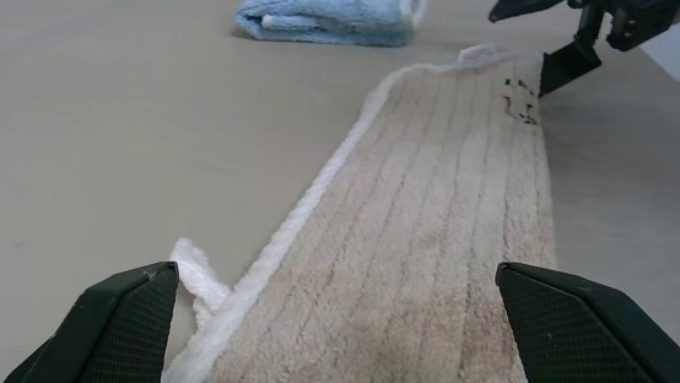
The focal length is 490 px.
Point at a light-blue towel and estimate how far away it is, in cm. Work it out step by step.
Position in the image: (309, 4)
Edge pixels: (244, 1), (424, 10)
Size in pixels = sqrt((424 - 244)^2 + (10 - 1)^2) = 180 px
Real size ≈ 16.6 cm
Depth = focal length * real size / size in pixels = 490 * 16.6 / 180 = 45.2 cm
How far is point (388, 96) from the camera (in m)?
0.34
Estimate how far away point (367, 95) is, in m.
0.34
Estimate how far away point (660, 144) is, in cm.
28.1
